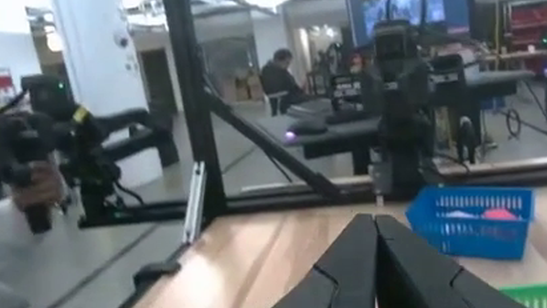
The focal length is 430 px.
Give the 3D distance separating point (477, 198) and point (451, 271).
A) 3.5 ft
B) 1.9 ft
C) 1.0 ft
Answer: B)
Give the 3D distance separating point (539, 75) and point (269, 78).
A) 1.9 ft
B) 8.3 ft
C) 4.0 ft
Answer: B)
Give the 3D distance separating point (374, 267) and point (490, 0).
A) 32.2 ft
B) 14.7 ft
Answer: B)
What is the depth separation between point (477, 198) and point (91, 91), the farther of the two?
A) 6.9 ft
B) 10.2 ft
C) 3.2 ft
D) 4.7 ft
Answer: B)
